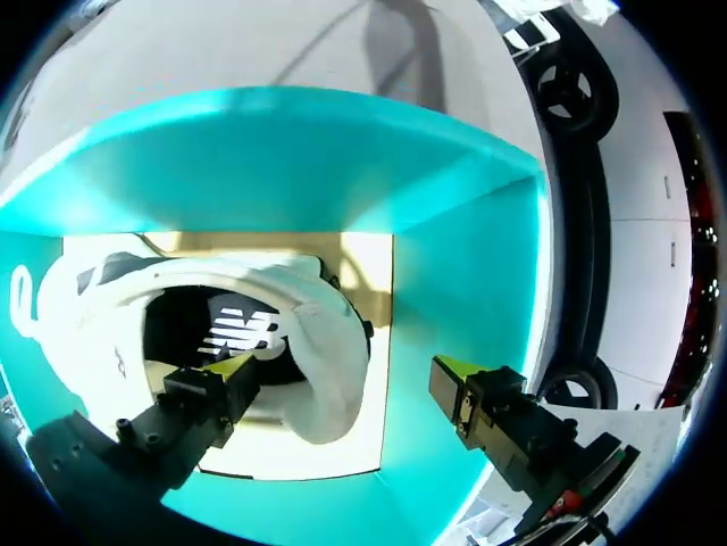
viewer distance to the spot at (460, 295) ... 11.5 cm
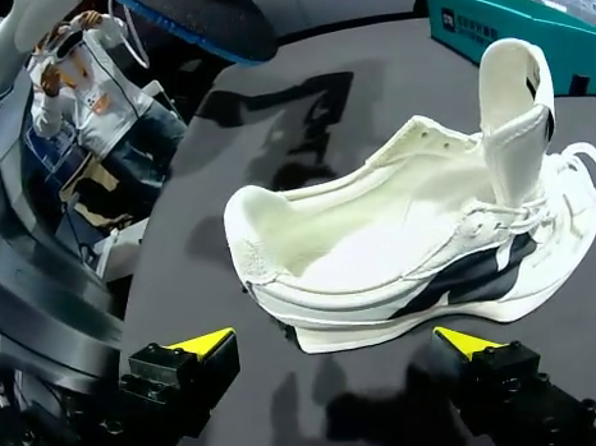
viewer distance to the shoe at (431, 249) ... 10.2 cm
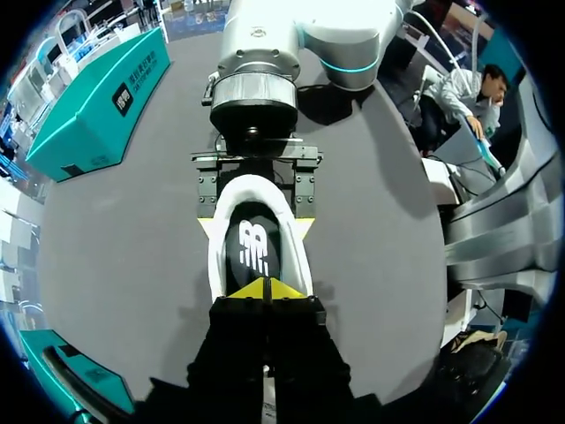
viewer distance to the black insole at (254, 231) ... 19.4 cm
